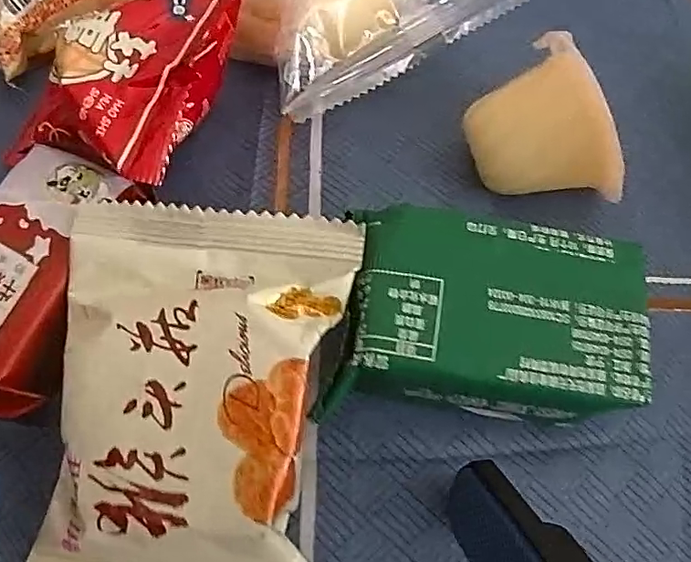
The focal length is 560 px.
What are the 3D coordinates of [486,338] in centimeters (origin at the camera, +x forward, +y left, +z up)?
(11.0, -2.9, -1.1)

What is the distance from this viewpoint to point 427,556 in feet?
0.369

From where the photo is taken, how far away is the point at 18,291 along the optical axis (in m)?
0.113

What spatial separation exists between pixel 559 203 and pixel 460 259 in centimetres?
5.6

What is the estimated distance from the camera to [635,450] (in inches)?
4.90

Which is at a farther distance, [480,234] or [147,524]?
[480,234]

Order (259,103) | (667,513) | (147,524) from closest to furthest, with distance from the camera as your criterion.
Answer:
(147,524) → (667,513) → (259,103)

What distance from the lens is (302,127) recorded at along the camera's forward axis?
6.48 inches

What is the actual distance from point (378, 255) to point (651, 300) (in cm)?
8.5

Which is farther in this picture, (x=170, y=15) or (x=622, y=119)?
(x=622, y=119)

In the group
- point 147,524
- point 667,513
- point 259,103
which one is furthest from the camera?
point 259,103

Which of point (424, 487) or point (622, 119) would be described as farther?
point (622, 119)

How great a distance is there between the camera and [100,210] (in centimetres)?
12.0

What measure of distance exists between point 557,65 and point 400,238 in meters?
0.066

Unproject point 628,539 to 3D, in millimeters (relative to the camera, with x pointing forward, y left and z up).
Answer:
(114, -72, -60)

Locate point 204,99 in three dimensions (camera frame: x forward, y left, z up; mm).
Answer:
(141, 36, 49)

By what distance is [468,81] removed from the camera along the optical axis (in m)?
0.175

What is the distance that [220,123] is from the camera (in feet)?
0.540

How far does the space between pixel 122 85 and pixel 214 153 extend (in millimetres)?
39

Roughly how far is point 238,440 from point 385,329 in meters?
0.036

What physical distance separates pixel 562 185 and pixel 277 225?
0.079 m

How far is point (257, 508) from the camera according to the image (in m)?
0.097

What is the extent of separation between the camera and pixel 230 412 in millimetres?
102
